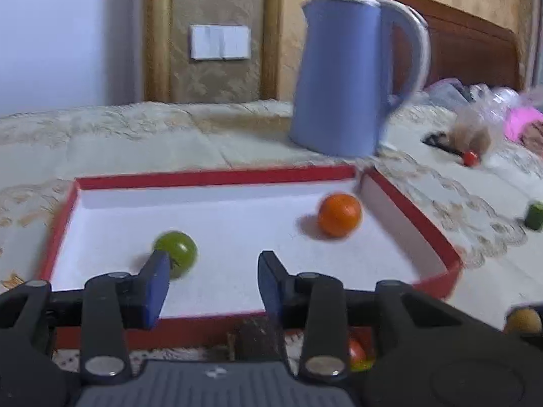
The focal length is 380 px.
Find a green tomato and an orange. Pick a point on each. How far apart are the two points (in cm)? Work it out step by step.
Green tomato: at (182, 252), depth ~ 27.0 cm
Orange: at (339, 210), depth ~ 32.5 cm
Difference in the image plane ~ 13.8 cm
Depth difference = 32.5 - 27.0 = 5.5 cm
Distance = sqrt(difference in the image plane**2 + depth difference**2) = sqrt(13.8**2 + 5.5**2) = 14.9 cm
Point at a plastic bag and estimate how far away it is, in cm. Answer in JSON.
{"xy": [476, 131], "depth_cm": 50.2}
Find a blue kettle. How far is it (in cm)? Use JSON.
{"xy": [345, 102], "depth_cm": 49.4}
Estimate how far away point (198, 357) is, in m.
0.213
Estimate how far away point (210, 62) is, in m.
0.991
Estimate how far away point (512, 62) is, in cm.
183.1
